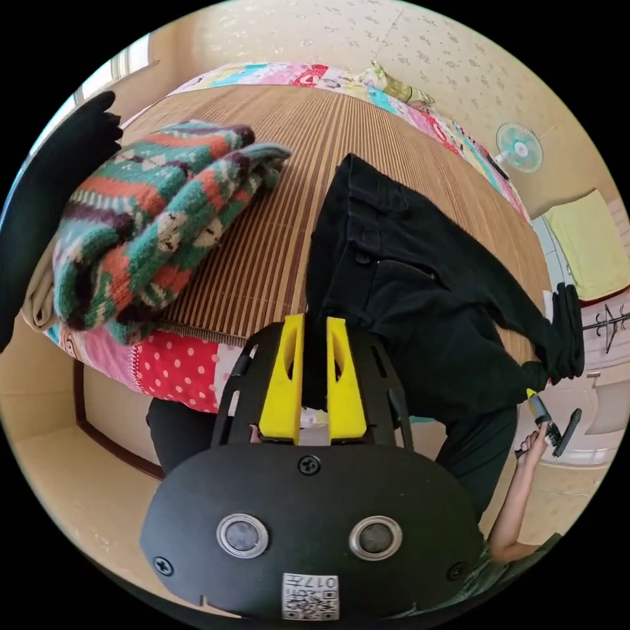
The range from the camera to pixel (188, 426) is 0.220 meters.
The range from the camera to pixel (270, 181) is 0.233 meters.
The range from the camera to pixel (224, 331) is 0.215 meters.
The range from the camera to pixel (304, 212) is 0.268 meters.
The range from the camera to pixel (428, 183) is 0.393 meters.
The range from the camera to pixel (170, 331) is 0.202 meters.
